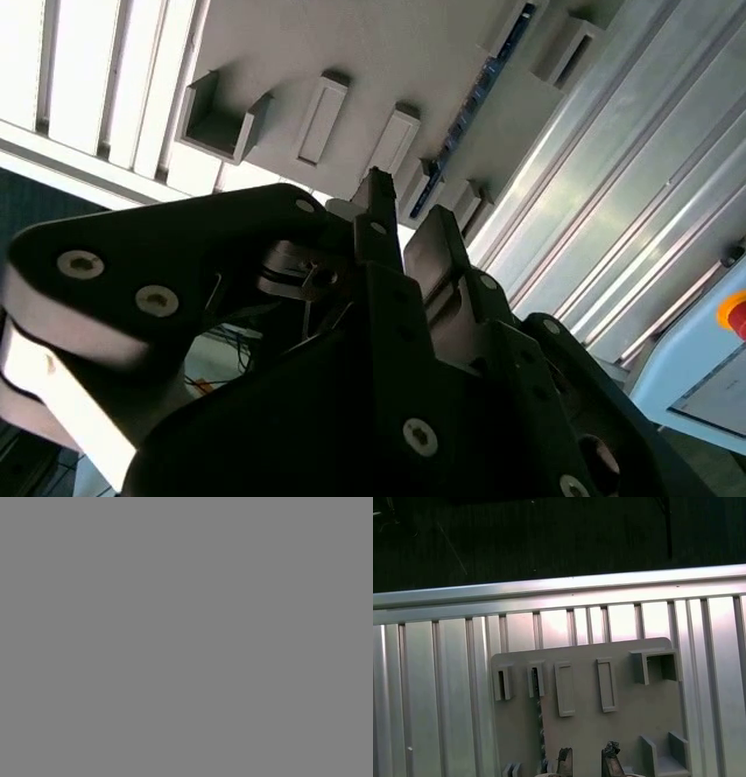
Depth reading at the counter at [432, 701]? approximately 0.310m
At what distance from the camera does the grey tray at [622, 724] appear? approximately 0.298m
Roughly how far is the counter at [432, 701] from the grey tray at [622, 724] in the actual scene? approximately 0.219m
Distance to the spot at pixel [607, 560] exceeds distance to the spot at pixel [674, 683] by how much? approximately 0.846m
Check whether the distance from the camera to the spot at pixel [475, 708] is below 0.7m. yes
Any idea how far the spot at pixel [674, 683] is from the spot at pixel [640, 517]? approximately 1.057m
